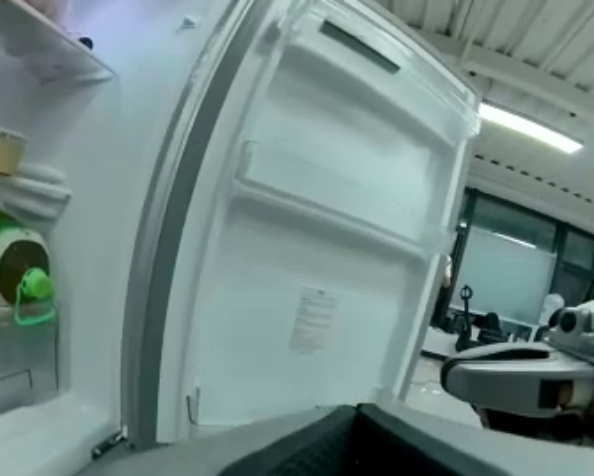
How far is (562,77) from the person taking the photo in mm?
1310

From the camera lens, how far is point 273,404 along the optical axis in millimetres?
383

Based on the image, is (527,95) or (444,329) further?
(444,329)

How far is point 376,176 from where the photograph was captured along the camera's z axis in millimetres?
421

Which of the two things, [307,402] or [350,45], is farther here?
[307,402]

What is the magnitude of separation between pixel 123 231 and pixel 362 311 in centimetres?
38.0

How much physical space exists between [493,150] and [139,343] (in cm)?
369.9

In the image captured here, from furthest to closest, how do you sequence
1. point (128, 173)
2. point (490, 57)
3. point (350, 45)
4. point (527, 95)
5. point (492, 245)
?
point (492, 245) → point (527, 95) → point (490, 57) → point (128, 173) → point (350, 45)

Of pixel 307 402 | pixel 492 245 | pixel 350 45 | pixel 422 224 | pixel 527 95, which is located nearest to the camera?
pixel 350 45

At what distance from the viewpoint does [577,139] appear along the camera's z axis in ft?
4.726

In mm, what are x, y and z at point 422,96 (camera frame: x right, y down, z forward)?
(189, -233, 380)

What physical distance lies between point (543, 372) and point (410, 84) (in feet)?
1.350

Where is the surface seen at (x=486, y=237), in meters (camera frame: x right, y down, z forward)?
(2.570, -0.084, 3.093)

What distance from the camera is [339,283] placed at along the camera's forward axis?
0.412 meters

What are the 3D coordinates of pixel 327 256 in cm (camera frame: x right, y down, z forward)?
(4.5, 2.8, 40.1)

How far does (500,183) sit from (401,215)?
11.823 feet

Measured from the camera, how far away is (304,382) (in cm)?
40.1

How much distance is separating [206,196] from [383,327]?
360 mm

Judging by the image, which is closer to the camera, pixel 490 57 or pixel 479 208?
pixel 490 57

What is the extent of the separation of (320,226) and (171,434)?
14.83 inches

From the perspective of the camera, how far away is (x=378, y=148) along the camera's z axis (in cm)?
41.9

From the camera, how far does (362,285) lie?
42.7 cm

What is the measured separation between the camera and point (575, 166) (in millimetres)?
2055
